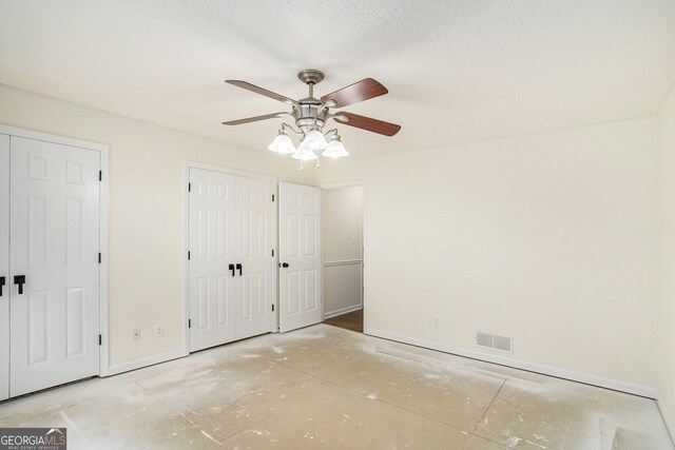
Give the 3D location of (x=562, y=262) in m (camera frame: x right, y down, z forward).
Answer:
(2.18, 0.37, 3.32)

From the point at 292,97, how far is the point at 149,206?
6.19 feet

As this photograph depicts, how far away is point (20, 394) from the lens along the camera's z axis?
2.68m

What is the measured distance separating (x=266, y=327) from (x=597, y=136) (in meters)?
4.21

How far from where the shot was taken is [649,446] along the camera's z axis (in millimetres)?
2229

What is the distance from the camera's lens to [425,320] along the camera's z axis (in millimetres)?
4176

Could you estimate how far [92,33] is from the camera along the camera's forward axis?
1890mm

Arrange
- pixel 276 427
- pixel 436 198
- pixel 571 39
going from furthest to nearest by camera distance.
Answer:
pixel 436 198, pixel 276 427, pixel 571 39

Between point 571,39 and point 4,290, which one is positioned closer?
point 571,39

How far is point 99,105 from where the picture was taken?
300 cm

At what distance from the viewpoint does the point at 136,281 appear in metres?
3.35

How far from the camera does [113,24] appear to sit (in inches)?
71.4

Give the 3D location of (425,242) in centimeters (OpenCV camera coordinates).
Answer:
(108, 22, 422)

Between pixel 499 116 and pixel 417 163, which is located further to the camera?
pixel 417 163

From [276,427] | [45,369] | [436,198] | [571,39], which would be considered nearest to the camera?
[571,39]

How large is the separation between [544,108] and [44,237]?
4.25 meters

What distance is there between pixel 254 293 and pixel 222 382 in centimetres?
143

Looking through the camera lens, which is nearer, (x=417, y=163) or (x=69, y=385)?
(x=69, y=385)

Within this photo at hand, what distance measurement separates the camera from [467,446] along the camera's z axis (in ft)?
7.14

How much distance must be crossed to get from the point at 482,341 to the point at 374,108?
9.01 feet

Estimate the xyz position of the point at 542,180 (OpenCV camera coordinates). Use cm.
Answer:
(204, -44, 342)

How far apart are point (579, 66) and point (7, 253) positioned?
4.26 meters

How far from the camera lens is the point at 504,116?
3.05m
